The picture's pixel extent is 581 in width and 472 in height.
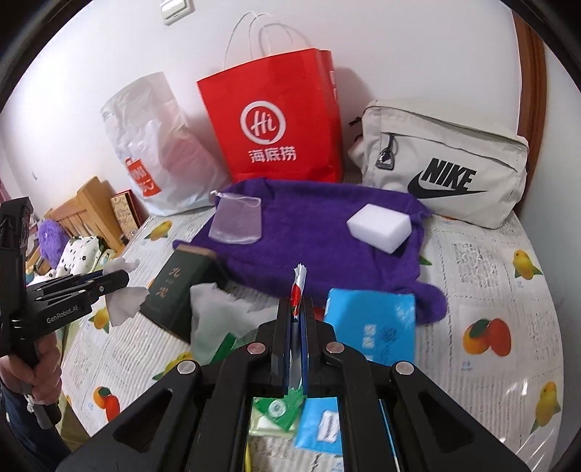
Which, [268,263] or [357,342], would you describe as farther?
[268,263]

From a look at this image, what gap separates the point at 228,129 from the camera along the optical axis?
369 mm

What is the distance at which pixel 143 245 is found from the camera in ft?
1.415

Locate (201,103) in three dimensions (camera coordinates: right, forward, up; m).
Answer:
(-0.232, 0.434, 0.356)

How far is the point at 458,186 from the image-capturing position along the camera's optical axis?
277 mm

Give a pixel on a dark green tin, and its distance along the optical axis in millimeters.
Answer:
(180,285), 246 millimeters

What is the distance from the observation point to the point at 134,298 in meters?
0.167

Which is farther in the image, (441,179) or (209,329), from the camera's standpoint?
(441,179)

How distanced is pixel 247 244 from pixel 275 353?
0.980 ft

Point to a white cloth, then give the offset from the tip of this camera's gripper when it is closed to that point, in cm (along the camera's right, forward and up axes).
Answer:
(214, 312), offset (-8.9, 9.6, -3.5)

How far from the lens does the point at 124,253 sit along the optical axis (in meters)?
0.429

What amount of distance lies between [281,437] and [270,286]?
18.1cm

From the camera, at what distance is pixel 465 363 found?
170 mm

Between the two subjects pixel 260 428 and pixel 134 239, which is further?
pixel 134 239

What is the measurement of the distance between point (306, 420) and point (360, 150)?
40.7 cm

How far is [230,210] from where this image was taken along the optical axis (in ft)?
1.269

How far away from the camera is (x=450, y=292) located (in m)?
0.236

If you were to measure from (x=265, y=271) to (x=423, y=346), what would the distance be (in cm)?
20.9

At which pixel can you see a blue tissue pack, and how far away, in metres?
[374,327], 0.177 metres

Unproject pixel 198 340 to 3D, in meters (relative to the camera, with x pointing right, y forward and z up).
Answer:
(-0.111, 0.224, -0.107)
